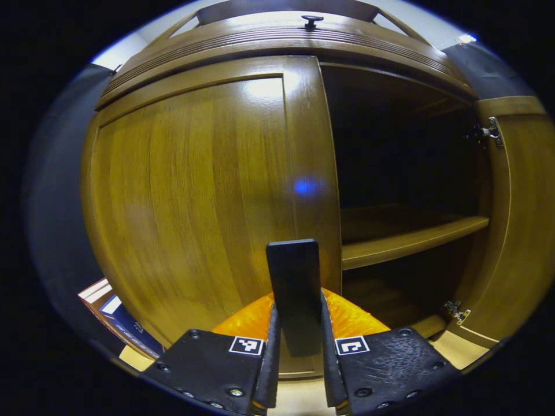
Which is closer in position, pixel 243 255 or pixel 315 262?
pixel 315 262

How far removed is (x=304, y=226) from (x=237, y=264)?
2.55 inches

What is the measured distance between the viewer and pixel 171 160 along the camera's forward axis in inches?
4.97

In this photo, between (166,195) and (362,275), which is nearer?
(166,195)

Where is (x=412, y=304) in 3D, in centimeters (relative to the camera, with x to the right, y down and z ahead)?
(31.1, 26.5, 29.4)

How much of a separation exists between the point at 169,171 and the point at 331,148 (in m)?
0.126

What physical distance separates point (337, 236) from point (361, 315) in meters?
0.066

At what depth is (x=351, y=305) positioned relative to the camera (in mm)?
93

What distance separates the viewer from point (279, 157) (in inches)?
5.08

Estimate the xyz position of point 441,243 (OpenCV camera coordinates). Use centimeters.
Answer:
(16.7, 4.2, 13.0)

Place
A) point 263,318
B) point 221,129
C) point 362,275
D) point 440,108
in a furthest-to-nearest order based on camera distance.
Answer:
point 362,275 → point 440,108 → point 221,129 → point 263,318

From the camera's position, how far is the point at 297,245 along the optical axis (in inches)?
3.87

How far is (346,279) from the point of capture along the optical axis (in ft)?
1.586

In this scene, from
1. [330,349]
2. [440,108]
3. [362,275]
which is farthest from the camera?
[362,275]

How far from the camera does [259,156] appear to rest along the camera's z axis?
12.9 centimetres

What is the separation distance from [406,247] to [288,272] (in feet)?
0.361

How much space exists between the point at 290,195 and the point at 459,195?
0.996ft

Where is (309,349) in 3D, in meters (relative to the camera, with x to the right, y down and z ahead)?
(0.020, 0.132, 0.108)

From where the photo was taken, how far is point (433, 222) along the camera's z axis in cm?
17.6

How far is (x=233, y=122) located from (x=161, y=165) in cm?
7.0

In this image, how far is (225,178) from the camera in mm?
131

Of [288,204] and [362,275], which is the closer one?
[288,204]

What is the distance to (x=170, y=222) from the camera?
134 millimetres
